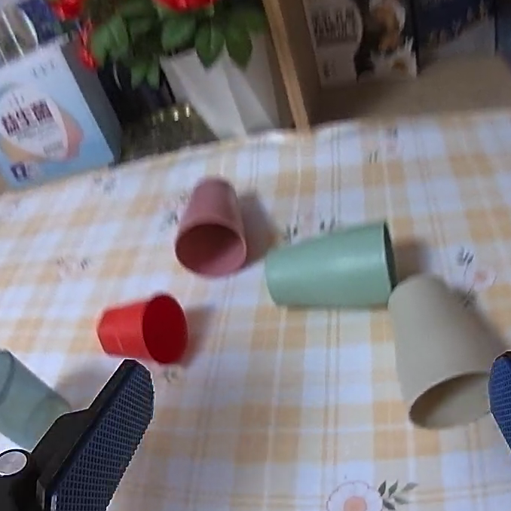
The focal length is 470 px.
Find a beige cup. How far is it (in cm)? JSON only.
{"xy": [447, 350], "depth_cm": 28.9}
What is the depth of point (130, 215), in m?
0.584
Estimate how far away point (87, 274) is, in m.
0.517
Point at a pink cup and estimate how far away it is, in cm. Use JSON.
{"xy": [209, 244], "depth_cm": 48.6}
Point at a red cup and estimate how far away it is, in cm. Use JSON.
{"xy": [150, 329], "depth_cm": 37.8}
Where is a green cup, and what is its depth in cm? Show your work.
Pixel: (347, 268)
Edges: (323, 235), (337, 307)
Span in the image = √((337 − 323)² + (307 − 235)²) = 73 px
Real span ≈ 6.2 cm
Depth = focal length × real span ÷ span in the image = 470 × 6.2 ÷ 73 = 39.9 cm
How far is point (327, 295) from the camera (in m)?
0.386
